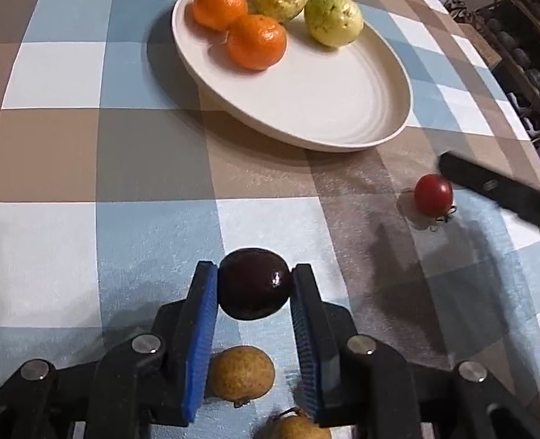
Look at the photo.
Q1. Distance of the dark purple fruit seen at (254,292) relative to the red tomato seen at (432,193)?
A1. 0.170 m

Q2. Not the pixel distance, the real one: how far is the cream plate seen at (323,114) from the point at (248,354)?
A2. 0.180 m

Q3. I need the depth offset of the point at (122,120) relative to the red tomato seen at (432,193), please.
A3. -0.035 m

